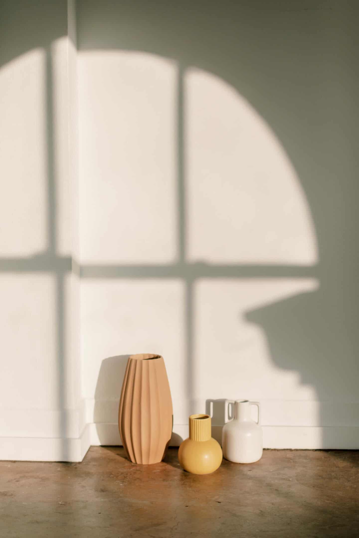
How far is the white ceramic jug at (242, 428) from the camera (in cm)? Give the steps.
Endpoints: (242, 400), (242, 464)
True span ≈ 28.0 cm
Apparent span = 464 - 400 = 64 px
Focal length ≈ 510 px
Depth = focal length × true span / apparent span = 510 × 28.0 / 64 = 223.1 cm
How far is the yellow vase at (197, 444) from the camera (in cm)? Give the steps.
Endpoints: (200, 414), (200, 475)
True span ≈ 25.5 cm
Apparent span = 475 - 414 = 61 px
Depth = focal length × true span / apparent span = 510 × 25.5 / 61 = 213.2 cm
